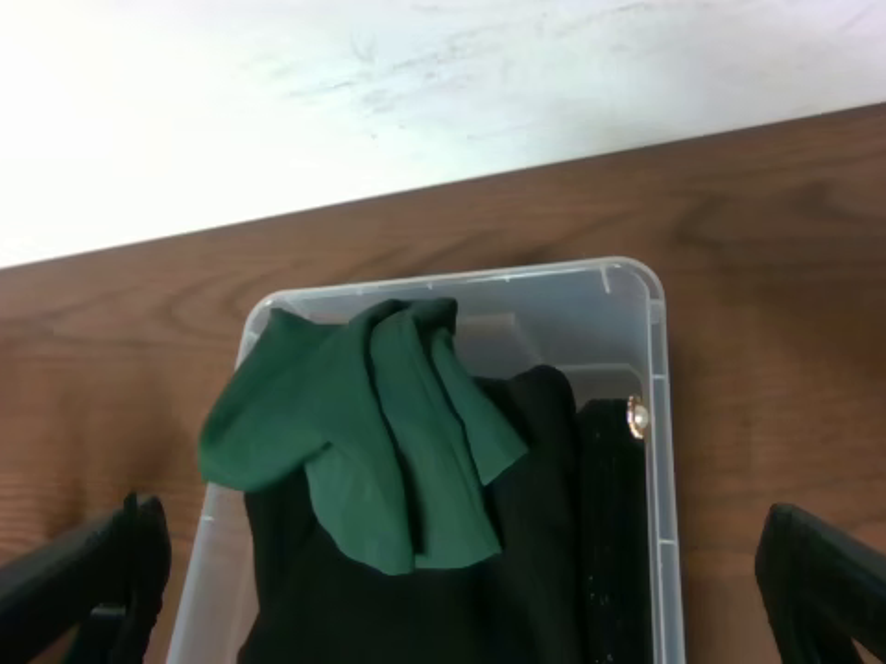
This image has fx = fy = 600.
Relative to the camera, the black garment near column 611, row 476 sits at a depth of 31.3 cm.
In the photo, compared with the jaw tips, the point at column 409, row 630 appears lower.
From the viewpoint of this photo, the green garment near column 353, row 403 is 32.2 cm away.
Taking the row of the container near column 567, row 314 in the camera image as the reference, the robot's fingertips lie below it.
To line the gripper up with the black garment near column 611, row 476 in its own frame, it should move 7.7 cm to the right and 12.9 cm down.
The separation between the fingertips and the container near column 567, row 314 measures 32.5 cm.
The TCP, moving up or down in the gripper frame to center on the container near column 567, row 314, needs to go 8.9 cm down.
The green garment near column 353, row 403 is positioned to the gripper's left.
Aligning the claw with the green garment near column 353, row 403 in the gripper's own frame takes 6.0 cm to the left and 9.9 cm down.
